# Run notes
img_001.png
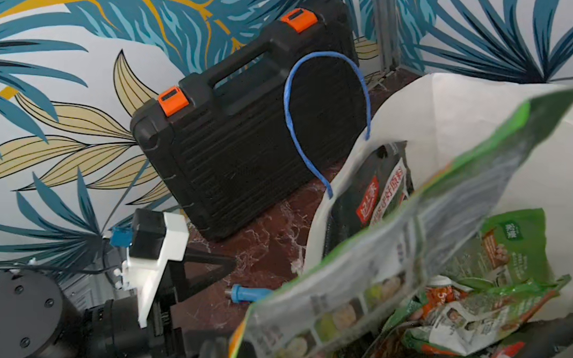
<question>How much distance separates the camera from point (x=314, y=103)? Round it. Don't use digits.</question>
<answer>sixty-one centimetres</answer>
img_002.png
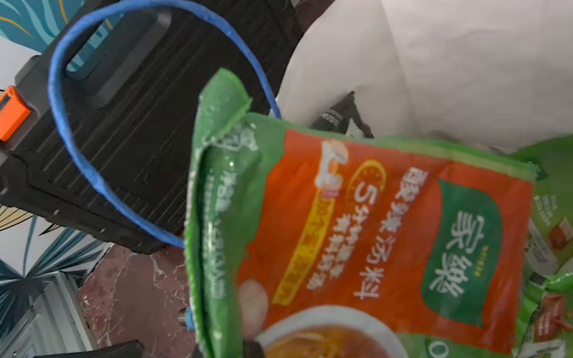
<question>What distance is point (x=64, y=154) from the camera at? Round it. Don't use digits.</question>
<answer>thirty-three centimetres</answer>
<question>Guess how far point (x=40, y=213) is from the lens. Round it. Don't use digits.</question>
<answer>thirty-five centimetres</answer>
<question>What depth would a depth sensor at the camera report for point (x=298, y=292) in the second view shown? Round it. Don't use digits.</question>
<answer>eleven centimetres</answer>
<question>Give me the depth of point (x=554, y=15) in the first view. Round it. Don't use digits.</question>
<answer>fifty-eight centimetres</answer>
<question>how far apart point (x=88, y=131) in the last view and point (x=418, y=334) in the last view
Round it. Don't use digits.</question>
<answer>thirty-three centimetres</answer>
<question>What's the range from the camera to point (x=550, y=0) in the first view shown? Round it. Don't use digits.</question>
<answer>fifty-seven centimetres</answer>
